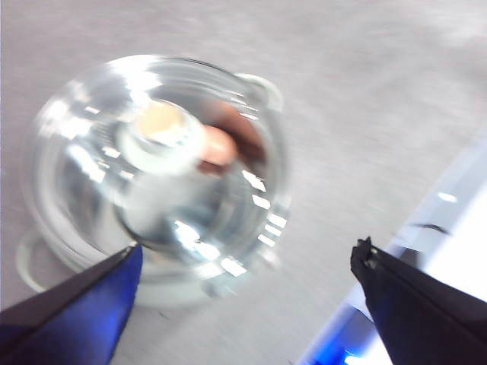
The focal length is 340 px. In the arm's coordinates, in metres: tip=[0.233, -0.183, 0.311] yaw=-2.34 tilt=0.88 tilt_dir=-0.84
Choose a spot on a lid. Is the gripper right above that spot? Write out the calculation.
Lid: at (156, 151)
Where the gripper would land: (227, 337)
Error right in the picture: about -0.069 m
Error up in the picture: about 0.129 m
Picture right, in the arm's axes = (cos(yaw), sin(yaw)) = (cos(-2.34), sin(-2.34)) = (-0.696, -0.718)
Picture up, in the arm's axes = (-sin(yaw), cos(yaw)) = (0.718, -0.696)
Move = error right * picture right + error up * picture up = -0.069 * (-0.696, -0.718) + 0.129 * (0.718, -0.696) = (0.141, -0.040) m
Goal = tip + move = (0.233, -0.183) + (0.141, -0.040) = (0.374, -0.223) m
Length of the move = sqrt(0.141^2 + (-0.040)^2) = 0.147 m
Lined up (within 0.02 m)? 0.147 >= 0.02, so no
